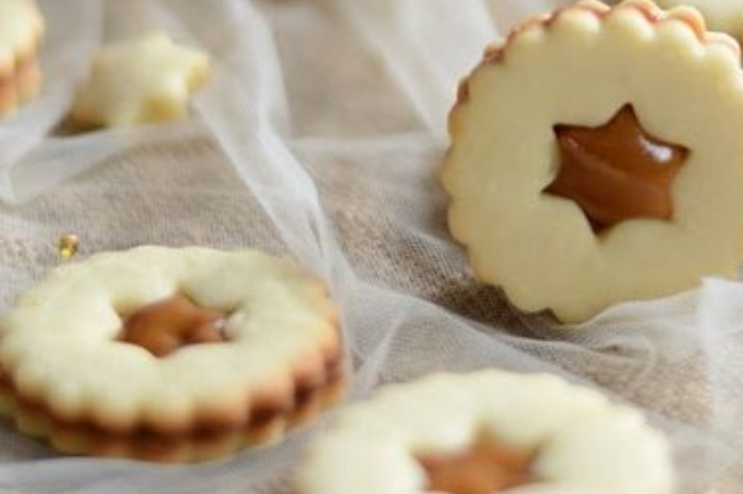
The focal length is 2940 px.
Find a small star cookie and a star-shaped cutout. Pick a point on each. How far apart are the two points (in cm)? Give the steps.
Small star cookie: at (140, 82), depth ≈ 46.9 cm
Star-shaped cutout: at (616, 171), depth ≈ 41.3 cm
Offset across the image ≈ 7.5 cm
Depth offset = 46.9 − 41.3 = 5.6 cm
Total distance = √(offset across the image² + depth offset²) = √(7.5² + 5.6²) = 9.4 cm
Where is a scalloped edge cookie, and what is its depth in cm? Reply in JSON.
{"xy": [589, 94], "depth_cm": 41.2}
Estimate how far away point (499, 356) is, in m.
0.414
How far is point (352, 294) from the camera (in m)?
0.423
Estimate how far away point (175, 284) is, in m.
0.415
